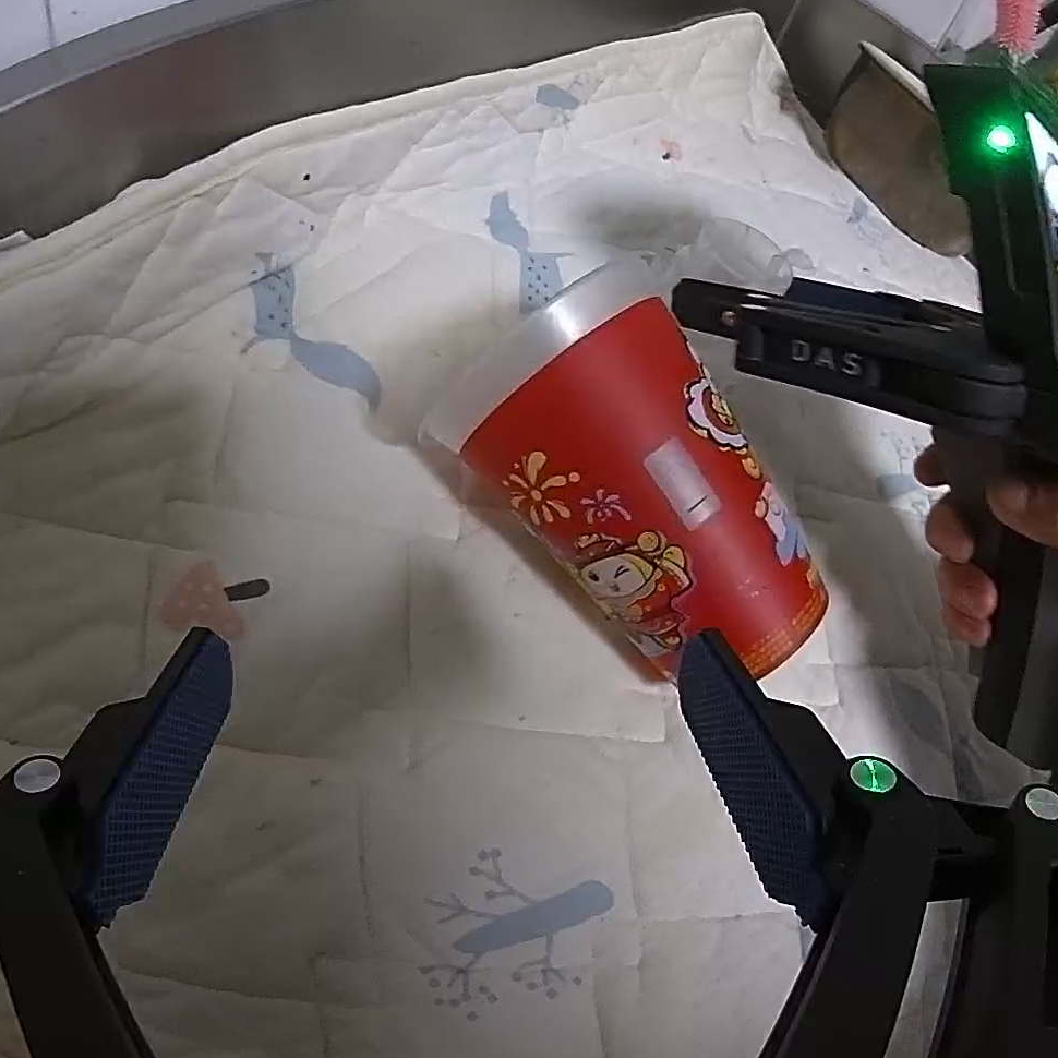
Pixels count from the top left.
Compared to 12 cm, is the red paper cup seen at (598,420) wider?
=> no
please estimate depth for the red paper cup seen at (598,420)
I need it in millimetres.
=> I'd estimate 165 mm.
